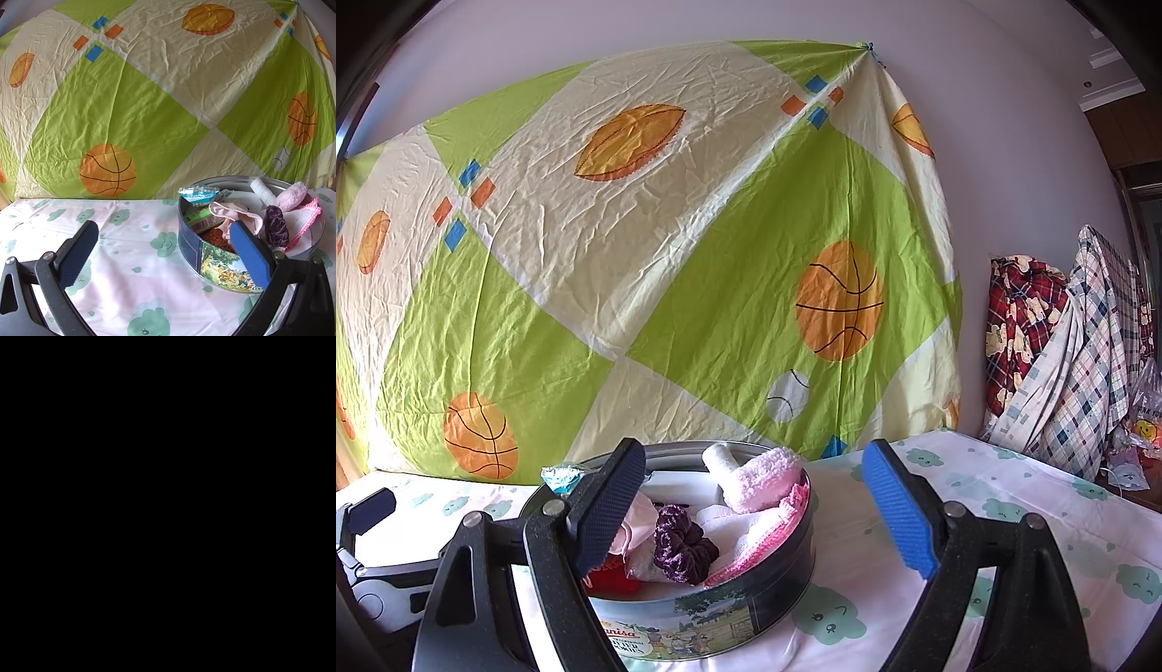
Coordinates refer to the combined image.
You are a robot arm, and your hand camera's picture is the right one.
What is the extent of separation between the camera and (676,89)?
0.33 m

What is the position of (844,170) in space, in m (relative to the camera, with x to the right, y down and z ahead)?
(0.138, -0.278, 0.406)

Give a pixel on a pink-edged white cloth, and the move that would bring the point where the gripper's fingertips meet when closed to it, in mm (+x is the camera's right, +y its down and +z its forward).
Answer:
(753, 538), offset (0, 92, 69)

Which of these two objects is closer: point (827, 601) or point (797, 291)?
point (827, 601)

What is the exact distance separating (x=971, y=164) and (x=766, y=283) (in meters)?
0.55

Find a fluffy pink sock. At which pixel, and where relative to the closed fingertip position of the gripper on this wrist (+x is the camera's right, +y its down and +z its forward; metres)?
[764, 477], offset (0.009, 0.064, 0.118)

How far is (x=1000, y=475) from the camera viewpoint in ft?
0.92

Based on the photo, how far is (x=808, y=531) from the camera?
0.659ft

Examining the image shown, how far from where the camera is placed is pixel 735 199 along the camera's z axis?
36.4 cm

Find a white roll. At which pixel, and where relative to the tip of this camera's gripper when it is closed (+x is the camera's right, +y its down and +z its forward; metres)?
(720, 458), offset (-0.037, 0.080, 0.216)

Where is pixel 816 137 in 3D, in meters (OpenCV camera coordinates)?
(0.095, -0.325, 0.384)

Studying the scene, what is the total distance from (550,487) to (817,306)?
385 millimetres

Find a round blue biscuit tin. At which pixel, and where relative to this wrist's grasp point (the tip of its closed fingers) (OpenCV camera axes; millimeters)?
[779,584], offset (17, 110, 35)

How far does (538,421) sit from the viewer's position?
1.141ft

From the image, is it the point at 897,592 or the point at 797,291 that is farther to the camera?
the point at 797,291

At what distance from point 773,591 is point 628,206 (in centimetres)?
41.4

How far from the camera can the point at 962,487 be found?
0.28m

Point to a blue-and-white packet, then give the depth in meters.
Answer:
(561, 476), 0.244 meters

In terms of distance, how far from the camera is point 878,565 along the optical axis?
205 millimetres

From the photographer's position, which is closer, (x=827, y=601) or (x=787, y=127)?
(x=827, y=601)

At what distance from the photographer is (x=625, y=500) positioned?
9.5cm

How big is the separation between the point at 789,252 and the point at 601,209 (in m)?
0.25

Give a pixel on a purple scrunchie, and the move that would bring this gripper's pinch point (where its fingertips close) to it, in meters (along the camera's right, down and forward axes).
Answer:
[683, 550], offset (-0.048, 0.097, 0.057)
